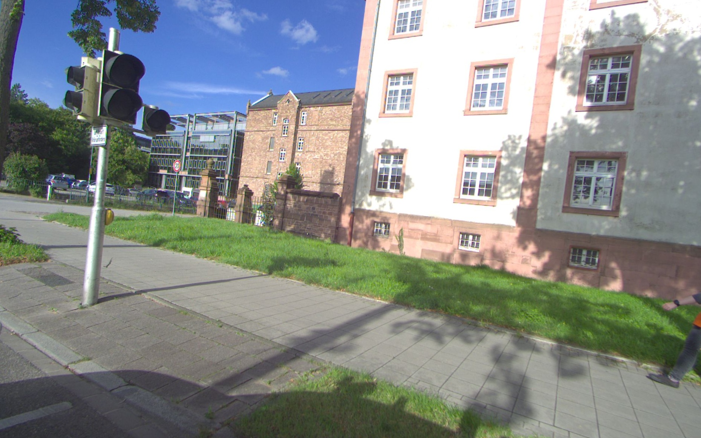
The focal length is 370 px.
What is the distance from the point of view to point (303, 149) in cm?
5803

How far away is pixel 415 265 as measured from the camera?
33.1ft

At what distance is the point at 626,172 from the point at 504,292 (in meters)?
7.53

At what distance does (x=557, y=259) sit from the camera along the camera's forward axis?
41.5ft

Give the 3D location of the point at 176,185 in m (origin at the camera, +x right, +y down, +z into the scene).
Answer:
(-34.80, -6.48, 74.74)

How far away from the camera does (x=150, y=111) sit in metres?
4.93

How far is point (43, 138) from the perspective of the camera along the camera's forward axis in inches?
2591

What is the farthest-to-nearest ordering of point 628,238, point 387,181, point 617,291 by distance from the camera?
point 387,181 → point 628,238 → point 617,291

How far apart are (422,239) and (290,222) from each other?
685 cm

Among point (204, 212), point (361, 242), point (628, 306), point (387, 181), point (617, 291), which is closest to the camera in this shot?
point (628, 306)

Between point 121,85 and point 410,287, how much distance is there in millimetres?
5388

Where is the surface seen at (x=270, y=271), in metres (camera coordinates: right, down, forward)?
(-1.65, 1.04, 7.67)

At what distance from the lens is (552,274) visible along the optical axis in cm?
1268

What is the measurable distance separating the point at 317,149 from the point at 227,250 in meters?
48.7

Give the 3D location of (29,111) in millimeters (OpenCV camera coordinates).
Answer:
(-57976, -18764, 67833)

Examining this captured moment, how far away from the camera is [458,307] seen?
5985 mm

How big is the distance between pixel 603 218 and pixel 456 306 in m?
8.93

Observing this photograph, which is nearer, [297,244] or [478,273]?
[478,273]

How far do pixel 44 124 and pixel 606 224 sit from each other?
86.1m

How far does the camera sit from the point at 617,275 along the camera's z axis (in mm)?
11769

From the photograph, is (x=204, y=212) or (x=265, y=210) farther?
(x=204, y=212)

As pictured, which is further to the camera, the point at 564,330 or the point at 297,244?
the point at 297,244

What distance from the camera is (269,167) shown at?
62.0 m
